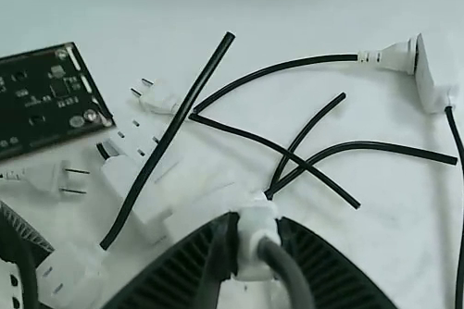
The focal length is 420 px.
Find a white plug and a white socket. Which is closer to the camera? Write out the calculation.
White plug: at (252, 255), depth ≈ 12.4 cm
White socket: at (430, 75), depth ≈ 25.6 cm
Depths: 12.4 < 25.6
Closer: white plug
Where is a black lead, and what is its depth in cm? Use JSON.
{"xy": [332, 58], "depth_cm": 30.4}
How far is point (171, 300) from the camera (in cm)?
9.4
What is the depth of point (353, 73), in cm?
30.1
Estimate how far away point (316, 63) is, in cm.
31.0
